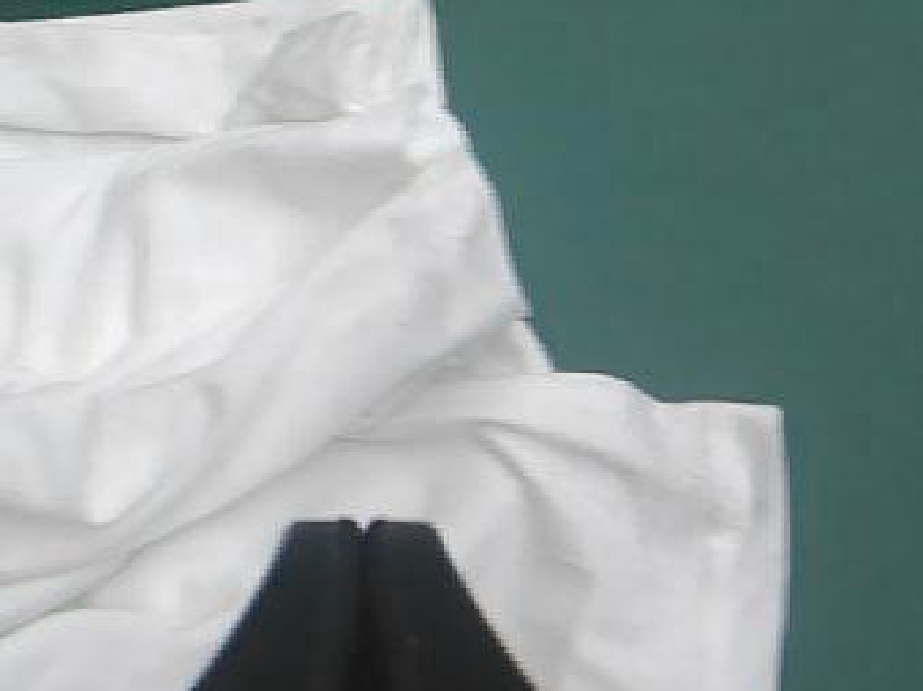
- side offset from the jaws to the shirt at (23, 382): left by 99 millimetres
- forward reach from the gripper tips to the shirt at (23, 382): 262 millimetres
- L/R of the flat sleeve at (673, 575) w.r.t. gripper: right
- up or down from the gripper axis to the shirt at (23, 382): down
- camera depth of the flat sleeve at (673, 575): 371 millimetres
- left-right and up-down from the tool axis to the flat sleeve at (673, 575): right by 88 millimetres, then down by 138 millimetres
